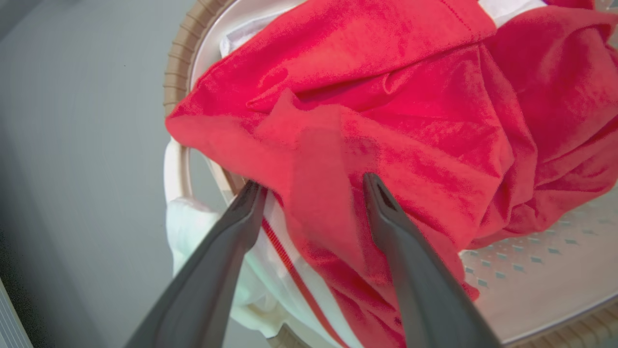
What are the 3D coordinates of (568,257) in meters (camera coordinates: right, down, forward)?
(0.159, 0.057, 0.135)

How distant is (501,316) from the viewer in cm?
12.4

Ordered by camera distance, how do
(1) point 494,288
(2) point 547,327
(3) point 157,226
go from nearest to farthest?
1. (2) point 547,327
2. (1) point 494,288
3. (3) point 157,226

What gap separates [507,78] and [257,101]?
0.525 feet

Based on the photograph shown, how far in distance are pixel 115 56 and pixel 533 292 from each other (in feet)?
1.53

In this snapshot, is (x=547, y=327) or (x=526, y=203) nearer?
(x=547, y=327)

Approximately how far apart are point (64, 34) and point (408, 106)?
0.45 meters

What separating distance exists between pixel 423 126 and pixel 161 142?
0.958ft

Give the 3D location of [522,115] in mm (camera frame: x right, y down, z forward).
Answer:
(145, -34, 155)

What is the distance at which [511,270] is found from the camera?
14.6cm

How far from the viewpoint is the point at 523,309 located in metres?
0.12

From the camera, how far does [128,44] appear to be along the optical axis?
0.29 meters

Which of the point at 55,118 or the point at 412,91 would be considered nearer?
the point at 412,91

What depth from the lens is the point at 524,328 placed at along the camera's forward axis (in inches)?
4.48

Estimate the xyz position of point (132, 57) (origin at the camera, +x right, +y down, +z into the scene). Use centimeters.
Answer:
(-22.6, -13.7, 28.9)

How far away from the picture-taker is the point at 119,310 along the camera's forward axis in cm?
30.7

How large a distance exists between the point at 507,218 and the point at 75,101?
0.49 metres

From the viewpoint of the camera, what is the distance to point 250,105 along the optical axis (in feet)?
0.47

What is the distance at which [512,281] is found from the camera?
13.9 centimetres

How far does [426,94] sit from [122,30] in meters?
0.37

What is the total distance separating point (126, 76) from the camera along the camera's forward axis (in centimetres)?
29.1

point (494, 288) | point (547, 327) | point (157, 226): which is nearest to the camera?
point (547, 327)
